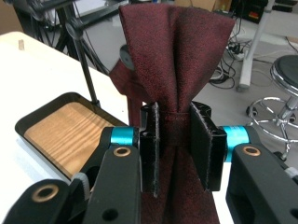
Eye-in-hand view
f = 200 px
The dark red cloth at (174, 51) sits 4.5 inches from the camera.
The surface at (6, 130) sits 11.8 inches from the camera.
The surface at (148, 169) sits 3.2 inches from the camera.
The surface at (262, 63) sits 68.0 inches from the camera.
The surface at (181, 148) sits 4.1 inches from the camera.
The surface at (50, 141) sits 10.7 inches from the camera.
